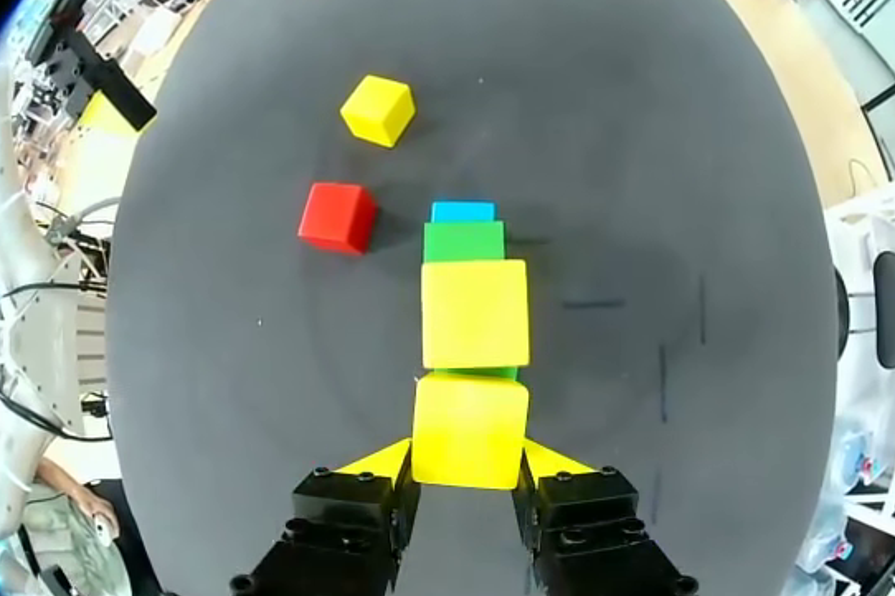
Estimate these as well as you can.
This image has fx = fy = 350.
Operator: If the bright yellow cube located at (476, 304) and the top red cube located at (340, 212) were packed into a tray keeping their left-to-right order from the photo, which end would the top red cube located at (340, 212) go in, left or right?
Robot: Left
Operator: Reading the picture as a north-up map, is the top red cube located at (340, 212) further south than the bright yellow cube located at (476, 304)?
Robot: No
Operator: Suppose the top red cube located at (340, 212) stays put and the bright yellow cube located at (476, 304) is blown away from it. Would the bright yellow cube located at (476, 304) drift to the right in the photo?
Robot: Yes
